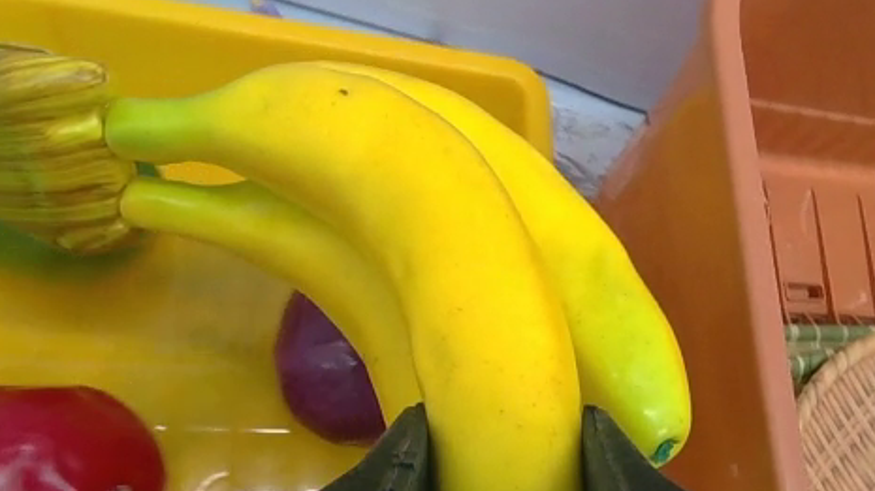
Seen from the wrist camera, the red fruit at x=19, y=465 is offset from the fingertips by 14.2 centimeters to the left.
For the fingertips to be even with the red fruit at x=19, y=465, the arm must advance 2.4 centimeters.
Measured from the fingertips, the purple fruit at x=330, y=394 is 13.4 centimeters away.
